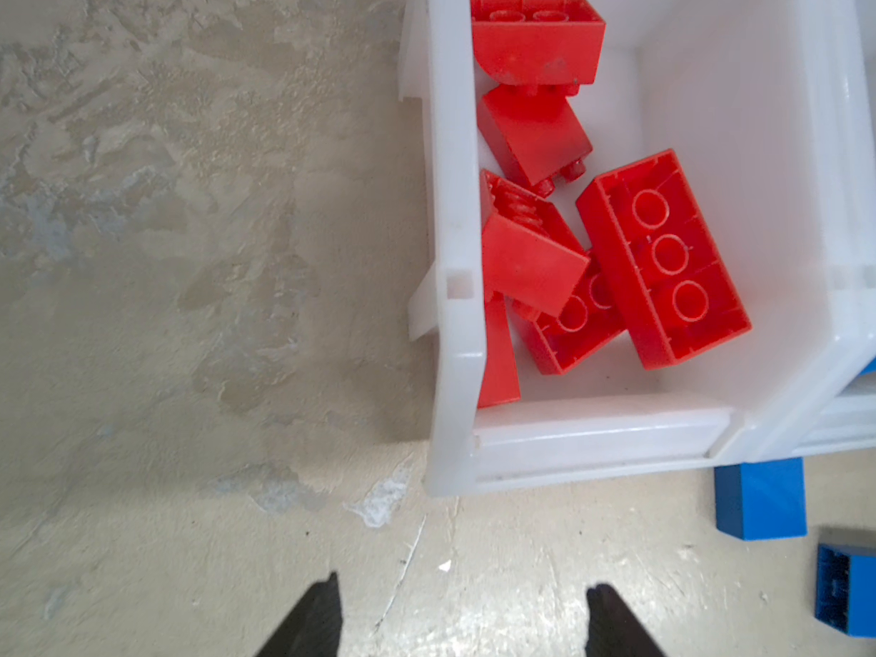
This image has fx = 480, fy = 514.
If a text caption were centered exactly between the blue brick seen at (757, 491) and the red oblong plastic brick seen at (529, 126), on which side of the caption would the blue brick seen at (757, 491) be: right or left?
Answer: right
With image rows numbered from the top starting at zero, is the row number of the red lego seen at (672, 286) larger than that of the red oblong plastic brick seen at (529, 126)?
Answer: yes
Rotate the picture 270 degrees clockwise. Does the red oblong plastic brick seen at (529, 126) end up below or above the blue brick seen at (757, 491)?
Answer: below
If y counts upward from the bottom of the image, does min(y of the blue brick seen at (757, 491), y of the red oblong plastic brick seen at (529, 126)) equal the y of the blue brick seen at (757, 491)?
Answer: yes
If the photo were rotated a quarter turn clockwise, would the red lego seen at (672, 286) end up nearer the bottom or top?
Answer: bottom
